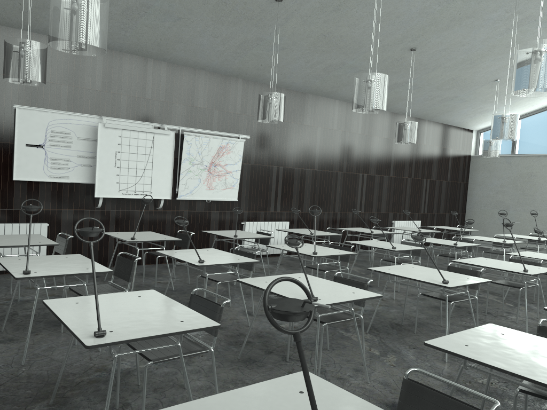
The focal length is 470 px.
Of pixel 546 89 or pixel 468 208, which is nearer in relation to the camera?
pixel 546 89

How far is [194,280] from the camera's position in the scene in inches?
263

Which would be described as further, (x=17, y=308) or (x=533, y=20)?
(x=533, y=20)

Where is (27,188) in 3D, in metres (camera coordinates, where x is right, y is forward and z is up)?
(-3.34, 6.42, 0.23)

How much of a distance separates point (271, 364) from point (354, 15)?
208 inches

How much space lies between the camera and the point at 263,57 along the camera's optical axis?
782cm

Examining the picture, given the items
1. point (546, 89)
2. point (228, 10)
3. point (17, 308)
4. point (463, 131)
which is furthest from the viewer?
point (463, 131)

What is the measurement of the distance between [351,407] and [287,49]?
6781 mm

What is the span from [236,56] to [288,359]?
5321 mm

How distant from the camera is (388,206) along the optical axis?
11.3 meters

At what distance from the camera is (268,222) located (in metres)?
8.95

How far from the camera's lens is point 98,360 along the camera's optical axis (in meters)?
3.63

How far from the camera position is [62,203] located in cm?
672

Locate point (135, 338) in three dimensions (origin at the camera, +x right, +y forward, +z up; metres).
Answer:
(-0.65, 2.25, -0.64)

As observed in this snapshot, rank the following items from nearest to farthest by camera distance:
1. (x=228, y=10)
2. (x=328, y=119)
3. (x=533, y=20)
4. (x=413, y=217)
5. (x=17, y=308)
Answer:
1. (x=17, y=308)
2. (x=228, y=10)
3. (x=533, y=20)
4. (x=328, y=119)
5. (x=413, y=217)

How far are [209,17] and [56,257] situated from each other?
13.0 ft

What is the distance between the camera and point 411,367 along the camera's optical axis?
387 cm

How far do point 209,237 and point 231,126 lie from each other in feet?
6.55

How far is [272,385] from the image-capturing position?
71.9 inches

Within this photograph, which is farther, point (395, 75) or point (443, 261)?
point (443, 261)

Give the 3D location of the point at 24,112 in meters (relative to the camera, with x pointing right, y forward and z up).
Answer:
(-3.32, 6.31, 1.23)

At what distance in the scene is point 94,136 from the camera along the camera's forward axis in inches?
271

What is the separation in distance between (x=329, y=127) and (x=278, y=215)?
2.21 metres
